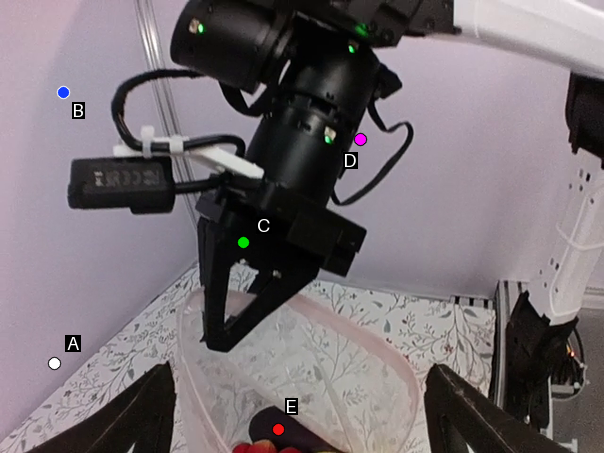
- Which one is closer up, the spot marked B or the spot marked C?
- the spot marked C
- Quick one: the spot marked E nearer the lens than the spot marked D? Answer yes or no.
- yes
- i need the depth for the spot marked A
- 47.8 centimeters
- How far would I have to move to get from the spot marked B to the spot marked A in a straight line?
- 53.8 centimeters
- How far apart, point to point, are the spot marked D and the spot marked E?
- 47.4 centimeters
